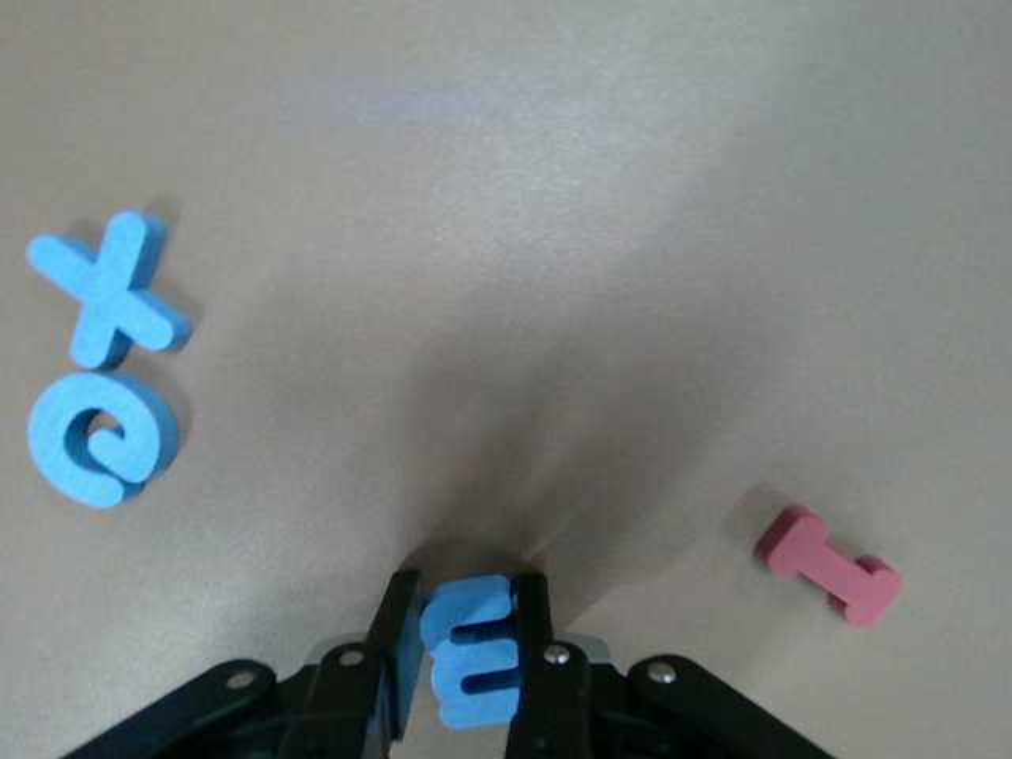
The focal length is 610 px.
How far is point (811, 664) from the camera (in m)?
0.16
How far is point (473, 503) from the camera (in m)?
0.15
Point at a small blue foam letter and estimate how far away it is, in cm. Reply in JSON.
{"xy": [103, 467], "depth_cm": 15.1}
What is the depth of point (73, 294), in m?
0.14
